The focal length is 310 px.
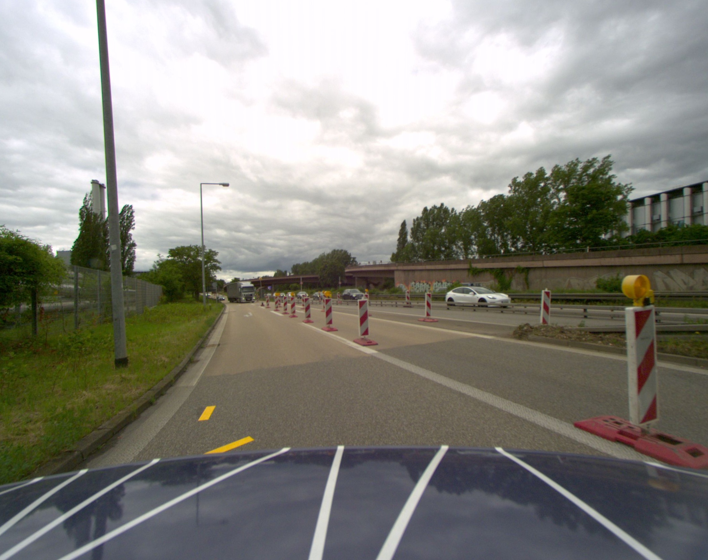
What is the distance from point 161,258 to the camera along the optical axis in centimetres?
4091

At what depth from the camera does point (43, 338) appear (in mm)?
8530

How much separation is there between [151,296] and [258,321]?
78.7ft

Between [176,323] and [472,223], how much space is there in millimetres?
57923

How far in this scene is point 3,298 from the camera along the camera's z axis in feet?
23.1

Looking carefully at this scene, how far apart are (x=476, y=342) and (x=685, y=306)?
10.5 m

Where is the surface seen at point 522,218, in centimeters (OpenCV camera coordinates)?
(2792, -1003, 5286)

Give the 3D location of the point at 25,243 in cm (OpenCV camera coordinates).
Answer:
(-794, -86, 713)

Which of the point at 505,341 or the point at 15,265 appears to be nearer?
the point at 15,265

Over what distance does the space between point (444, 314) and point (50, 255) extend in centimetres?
1874

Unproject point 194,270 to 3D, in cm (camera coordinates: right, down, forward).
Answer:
(-2793, -156, 5258)

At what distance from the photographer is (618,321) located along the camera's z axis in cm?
1343

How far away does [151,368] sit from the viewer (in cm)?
610

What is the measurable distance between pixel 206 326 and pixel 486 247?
180 feet

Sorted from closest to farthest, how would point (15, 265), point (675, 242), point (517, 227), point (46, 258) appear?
point (15, 265)
point (46, 258)
point (675, 242)
point (517, 227)

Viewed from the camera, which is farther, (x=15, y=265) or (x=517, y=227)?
(x=517, y=227)

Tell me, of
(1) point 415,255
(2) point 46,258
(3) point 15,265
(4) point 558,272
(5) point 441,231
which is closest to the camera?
(3) point 15,265

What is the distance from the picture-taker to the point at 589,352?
22.6 ft

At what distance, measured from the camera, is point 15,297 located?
7672 mm

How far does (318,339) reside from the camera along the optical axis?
10.5 m

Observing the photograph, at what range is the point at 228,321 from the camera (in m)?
18.8

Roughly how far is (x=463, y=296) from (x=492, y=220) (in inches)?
1622
